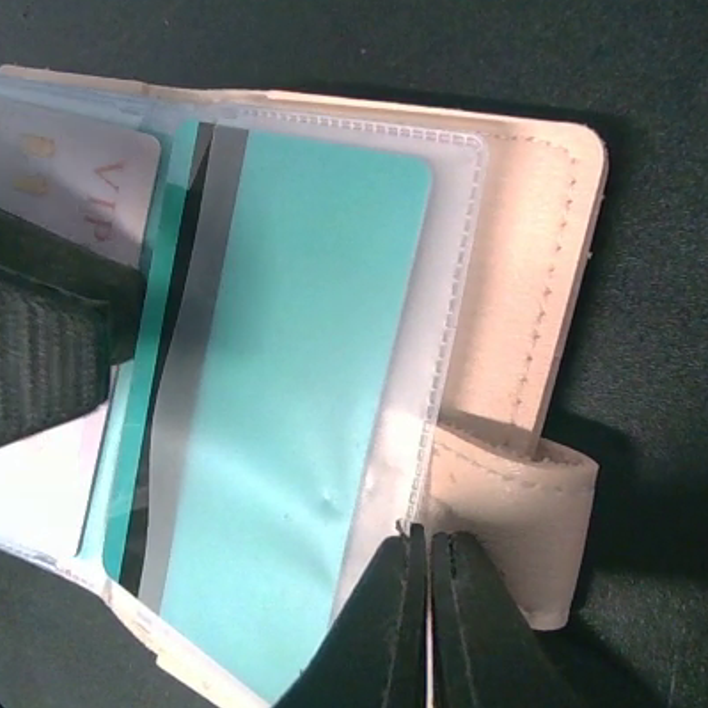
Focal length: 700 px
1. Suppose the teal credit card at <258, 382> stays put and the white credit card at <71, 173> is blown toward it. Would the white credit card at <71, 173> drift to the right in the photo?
Yes
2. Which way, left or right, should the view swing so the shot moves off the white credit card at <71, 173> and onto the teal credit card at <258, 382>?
Right
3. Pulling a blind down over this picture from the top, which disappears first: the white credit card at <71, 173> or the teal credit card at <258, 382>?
The white credit card
